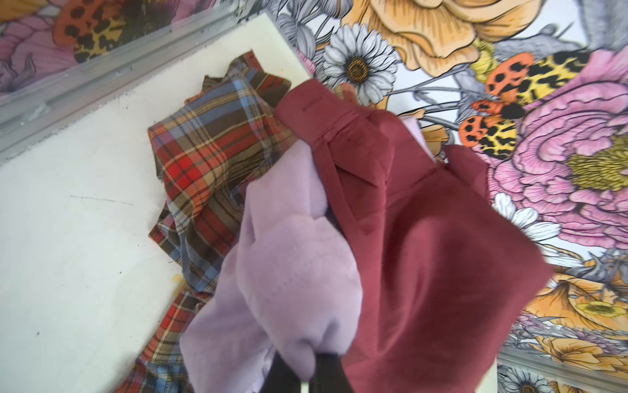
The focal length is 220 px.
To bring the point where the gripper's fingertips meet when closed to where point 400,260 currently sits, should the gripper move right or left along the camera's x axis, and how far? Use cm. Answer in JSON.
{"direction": "right", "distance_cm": 6.7}

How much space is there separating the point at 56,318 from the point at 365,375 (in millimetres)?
228

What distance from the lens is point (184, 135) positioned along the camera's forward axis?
16.5cm

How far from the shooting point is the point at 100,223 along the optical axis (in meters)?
0.181

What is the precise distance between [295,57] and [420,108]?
0.226 m

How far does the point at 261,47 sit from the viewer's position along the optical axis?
32.4cm

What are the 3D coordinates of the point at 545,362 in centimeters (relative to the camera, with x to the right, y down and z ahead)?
(74.6, 50.3, 68.8)

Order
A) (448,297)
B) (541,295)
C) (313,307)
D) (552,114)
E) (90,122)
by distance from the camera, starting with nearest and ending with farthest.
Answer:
(313,307), (448,297), (90,122), (552,114), (541,295)

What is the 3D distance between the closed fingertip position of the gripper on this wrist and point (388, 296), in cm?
8.5

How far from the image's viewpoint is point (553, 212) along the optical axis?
383 mm

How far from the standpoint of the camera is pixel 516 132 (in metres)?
0.331

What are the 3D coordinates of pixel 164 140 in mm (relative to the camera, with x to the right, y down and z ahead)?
(-101, -33, 158)

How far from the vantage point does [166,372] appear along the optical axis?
0.581ft

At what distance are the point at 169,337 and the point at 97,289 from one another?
0.215 ft

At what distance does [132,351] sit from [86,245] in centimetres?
8.8

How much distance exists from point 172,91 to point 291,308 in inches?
9.81

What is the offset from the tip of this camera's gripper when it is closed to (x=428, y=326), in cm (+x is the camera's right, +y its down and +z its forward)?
(8.6, 3.8, 5.9)

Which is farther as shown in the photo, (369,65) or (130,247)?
(369,65)

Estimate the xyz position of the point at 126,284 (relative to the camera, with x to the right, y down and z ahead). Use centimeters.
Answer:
(-15.0, 7.4, 18.3)

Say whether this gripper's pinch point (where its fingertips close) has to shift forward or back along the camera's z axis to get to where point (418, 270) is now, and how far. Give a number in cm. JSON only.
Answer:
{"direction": "forward", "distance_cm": 6.1}

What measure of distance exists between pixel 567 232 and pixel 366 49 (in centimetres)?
46.7

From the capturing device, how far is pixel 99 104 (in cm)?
19.5

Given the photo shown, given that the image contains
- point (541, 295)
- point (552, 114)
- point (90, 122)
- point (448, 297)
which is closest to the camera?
point (448, 297)

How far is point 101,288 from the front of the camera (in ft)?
0.570

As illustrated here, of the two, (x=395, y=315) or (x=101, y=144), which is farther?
(x=101, y=144)

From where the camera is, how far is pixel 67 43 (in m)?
0.195

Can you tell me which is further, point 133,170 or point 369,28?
point 369,28
